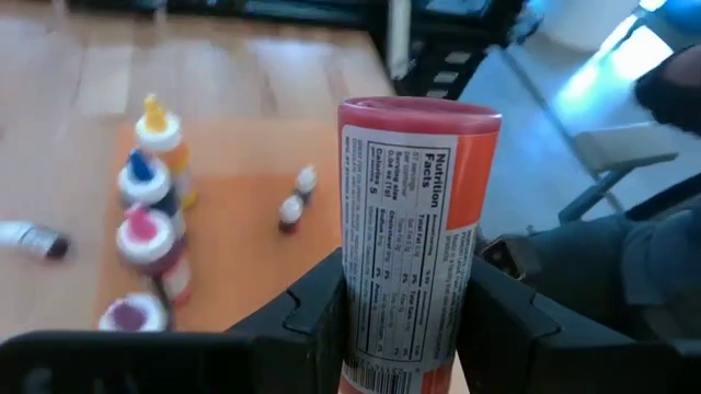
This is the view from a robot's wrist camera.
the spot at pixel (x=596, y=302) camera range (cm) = 65.3
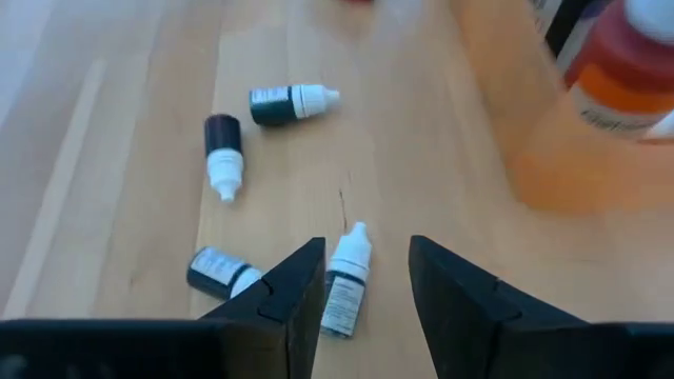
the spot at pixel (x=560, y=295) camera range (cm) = 13.5
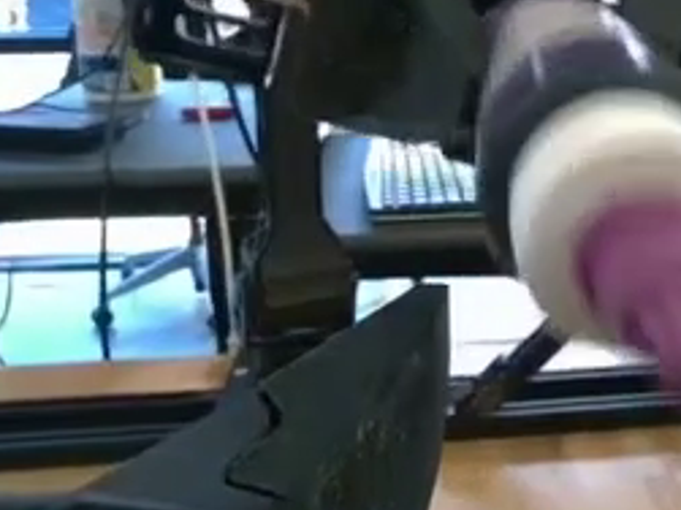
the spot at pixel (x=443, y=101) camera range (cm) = 17.2
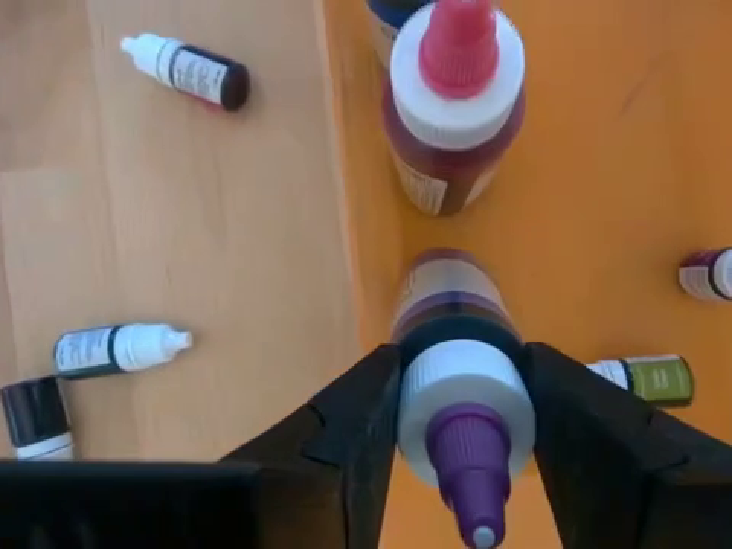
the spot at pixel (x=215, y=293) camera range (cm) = 20.3
